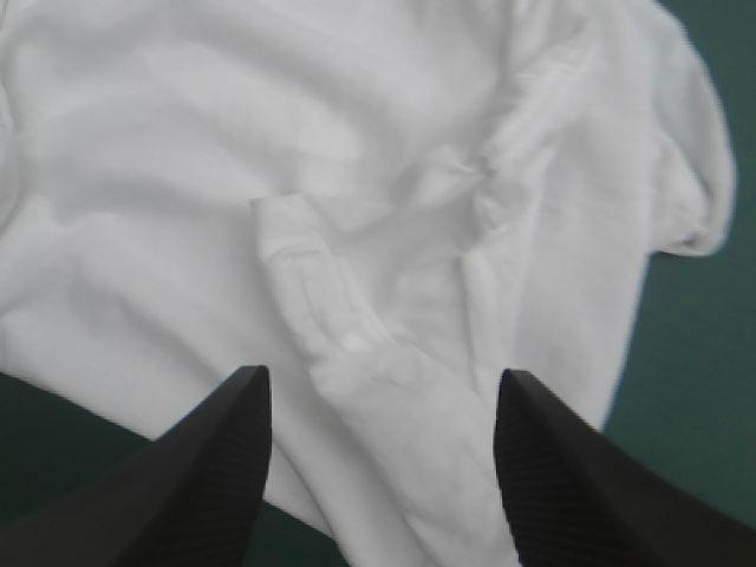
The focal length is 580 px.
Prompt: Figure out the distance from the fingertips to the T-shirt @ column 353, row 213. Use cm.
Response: Approximately 14.3 centimeters

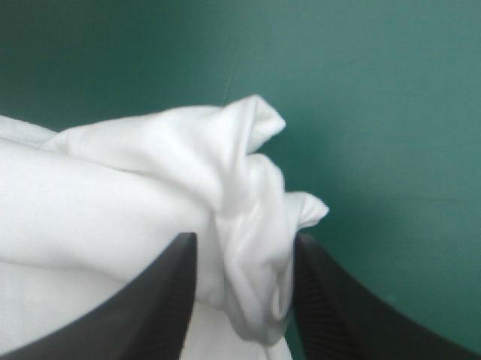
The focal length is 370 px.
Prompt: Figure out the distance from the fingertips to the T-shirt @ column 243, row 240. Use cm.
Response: Approximately 0.7 centimeters

